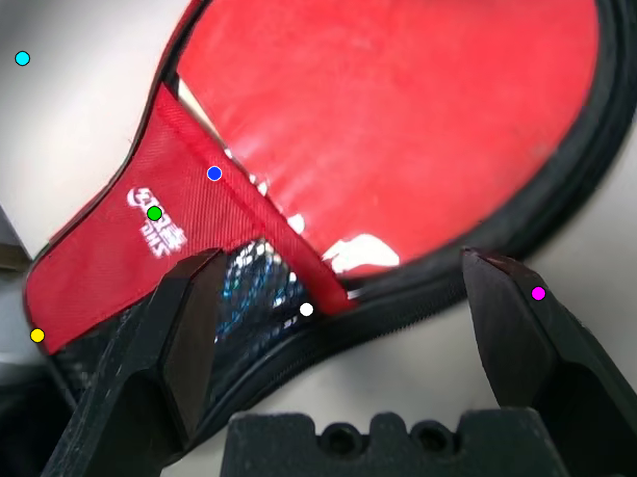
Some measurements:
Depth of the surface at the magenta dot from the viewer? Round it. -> The camera's distance to the surface at the magenta dot comes out to 4 in.
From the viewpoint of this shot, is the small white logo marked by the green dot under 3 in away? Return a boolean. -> false
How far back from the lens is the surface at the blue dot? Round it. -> The z-distance from the camera to the surface at the blue dot is 6 in.
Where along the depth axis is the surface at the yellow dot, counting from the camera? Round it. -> Along the camera's viewing axis, the surface at the yellow dot is 7 in out.
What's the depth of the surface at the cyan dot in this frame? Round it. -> The surface at the cyan dot lies at roughly 9 in from the camera.
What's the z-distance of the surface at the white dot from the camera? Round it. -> The depth at the surface at the white dot is 6 in.
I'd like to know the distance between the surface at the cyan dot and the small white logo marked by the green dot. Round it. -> The distance of the surface at the cyan dot from the small white logo marked by the green dot is about 6 in.
